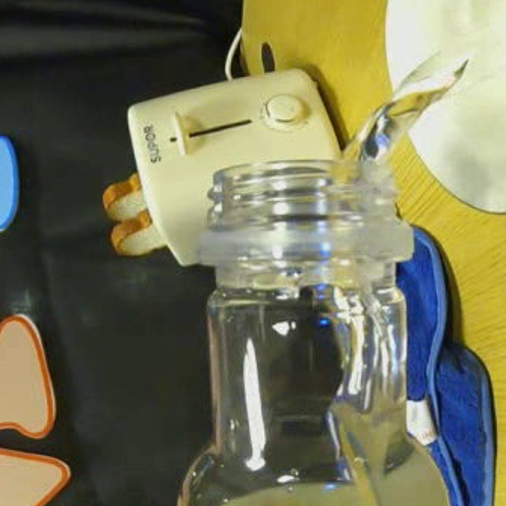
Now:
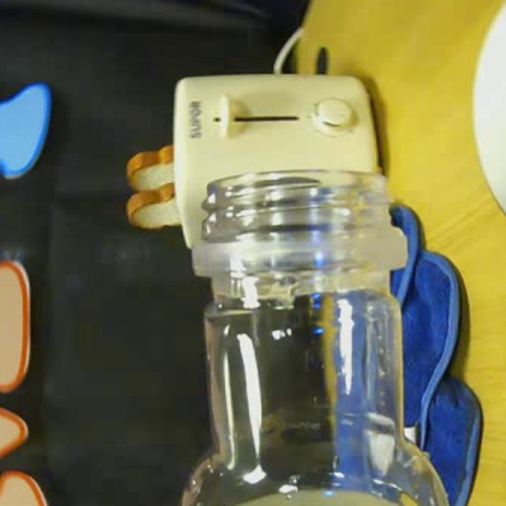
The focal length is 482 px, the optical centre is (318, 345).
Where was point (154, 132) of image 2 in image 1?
[120, 162]
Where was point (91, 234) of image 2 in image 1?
[86, 271]
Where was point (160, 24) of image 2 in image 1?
[103, 53]
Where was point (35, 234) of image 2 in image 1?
[33, 283]
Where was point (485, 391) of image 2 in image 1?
[486, 352]
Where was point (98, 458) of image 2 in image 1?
[144, 482]
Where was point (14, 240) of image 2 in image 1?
[14, 292]
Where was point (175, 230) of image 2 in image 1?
[164, 251]
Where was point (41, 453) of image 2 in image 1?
[88, 490]
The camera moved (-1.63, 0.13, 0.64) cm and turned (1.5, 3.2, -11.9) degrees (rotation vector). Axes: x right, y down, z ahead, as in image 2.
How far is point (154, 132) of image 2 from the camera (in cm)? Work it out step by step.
Same point in image 1: (120, 162)
Lens distortion: too large to triangulate
Depth ≈ 53.7 cm
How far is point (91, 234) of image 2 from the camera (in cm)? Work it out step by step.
Same point in image 1: (86, 271)
Lens distortion: too large to triangulate
Depth ≈ 49.2 cm
